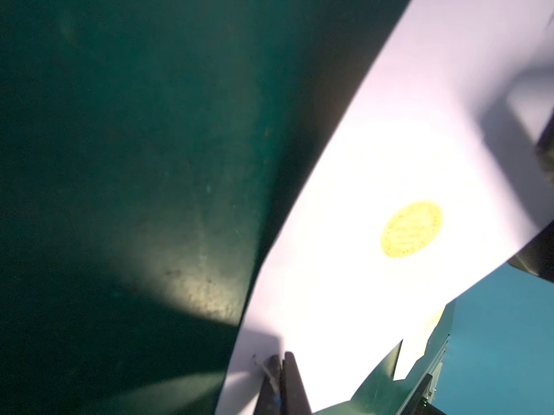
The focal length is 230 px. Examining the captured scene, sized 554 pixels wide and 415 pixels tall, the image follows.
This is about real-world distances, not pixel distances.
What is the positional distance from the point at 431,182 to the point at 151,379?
0.377ft

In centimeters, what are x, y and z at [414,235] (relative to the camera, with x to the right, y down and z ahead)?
(6.8, 1.3, 11.2)

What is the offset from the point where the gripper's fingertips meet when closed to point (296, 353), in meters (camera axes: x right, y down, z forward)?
(0.007, 0.004, 0.010)

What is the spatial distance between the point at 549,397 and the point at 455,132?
758 millimetres

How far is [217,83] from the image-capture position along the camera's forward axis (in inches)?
2.30

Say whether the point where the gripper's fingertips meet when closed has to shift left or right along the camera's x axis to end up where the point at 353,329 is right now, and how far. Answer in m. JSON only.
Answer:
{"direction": "right", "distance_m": 0.041}

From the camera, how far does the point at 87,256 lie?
0.152 ft

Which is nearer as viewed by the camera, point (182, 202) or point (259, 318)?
point (182, 202)

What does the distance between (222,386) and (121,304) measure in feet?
0.163

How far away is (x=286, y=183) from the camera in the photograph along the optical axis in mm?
79

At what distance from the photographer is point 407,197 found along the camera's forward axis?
0.095 m

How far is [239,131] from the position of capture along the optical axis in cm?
6.5

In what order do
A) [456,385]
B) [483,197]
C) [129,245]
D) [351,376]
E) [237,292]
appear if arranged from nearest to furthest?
[129,245]
[237,292]
[483,197]
[351,376]
[456,385]

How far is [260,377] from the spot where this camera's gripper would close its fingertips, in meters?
0.011

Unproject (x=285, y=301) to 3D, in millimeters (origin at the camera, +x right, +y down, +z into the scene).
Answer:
(3, 35, 89)

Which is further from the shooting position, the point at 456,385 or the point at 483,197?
the point at 456,385

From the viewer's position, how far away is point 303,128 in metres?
0.079

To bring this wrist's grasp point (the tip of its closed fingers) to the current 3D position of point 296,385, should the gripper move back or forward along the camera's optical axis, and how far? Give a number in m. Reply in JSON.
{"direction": "back", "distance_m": 0.020}

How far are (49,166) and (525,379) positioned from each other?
32.64 inches

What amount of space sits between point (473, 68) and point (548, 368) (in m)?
0.742

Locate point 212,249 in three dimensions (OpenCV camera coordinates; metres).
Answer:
(-0.018, 0.011, 0.065)

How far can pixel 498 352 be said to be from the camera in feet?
1.688

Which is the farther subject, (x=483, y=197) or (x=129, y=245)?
(x=483, y=197)

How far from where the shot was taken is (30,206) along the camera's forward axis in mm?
40

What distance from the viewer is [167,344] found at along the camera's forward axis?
6.1 centimetres

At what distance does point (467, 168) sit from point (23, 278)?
13.9 cm

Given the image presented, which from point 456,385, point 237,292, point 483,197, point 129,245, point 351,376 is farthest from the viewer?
point 456,385
